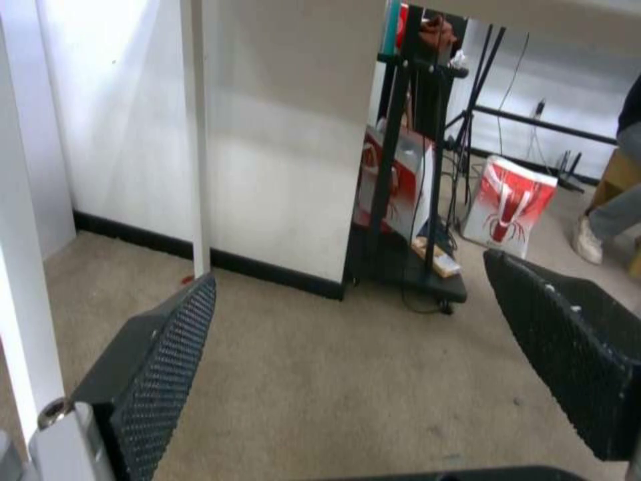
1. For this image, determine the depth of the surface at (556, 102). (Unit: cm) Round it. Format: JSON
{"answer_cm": 265}
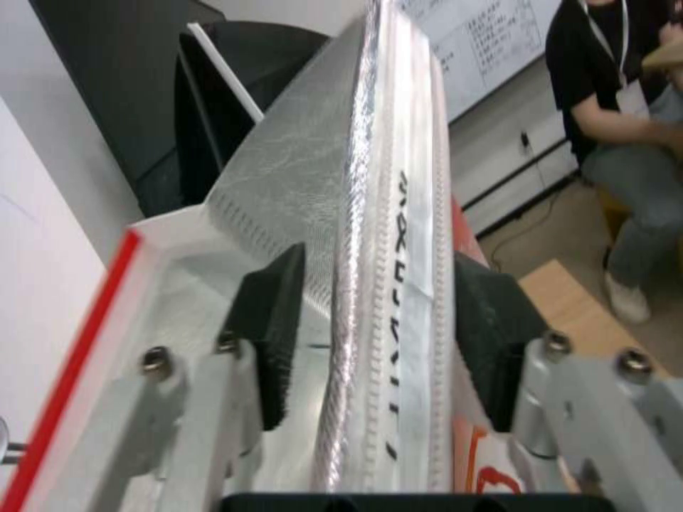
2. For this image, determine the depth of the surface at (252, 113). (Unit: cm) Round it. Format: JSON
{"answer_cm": 112}
